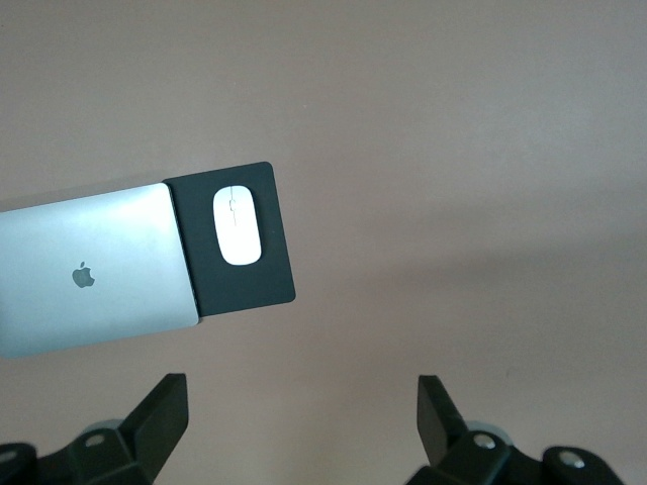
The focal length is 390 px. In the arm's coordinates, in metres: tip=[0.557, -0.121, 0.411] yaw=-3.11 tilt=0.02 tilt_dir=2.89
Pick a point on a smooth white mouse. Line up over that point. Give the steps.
Smooth white mouse: at (235, 212)
Going straight down, the gripper lands at: (313, 262)
Offset right in the picture: about -0.111 m
Offset up in the picture: about 0.076 m
Picture right, in the arm's axes = (cos(yaw), sin(yaw)) = (cos(-3.11), sin(-3.11)) = (-1.000, -0.032)
Picture up, in the arm's axes = (-sin(yaw), cos(yaw)) = (0.032, -1.000)
Move = offset right * picture right + offset up * picture up = -0.111 * (-1.000, -0.032) + 0.076 * (0.032, -1.000) = (0.113, -0.072) m
Target = tip + move = (0.557, -0.121) + (0.113, -0.072) = (0.670, -0.193) m
Distance to move = sqrt(0.113^2 + (-0.072)^2) = 0.134 m
Lined up already (within 0.02 m)? 0.134 >= 0.02, so no
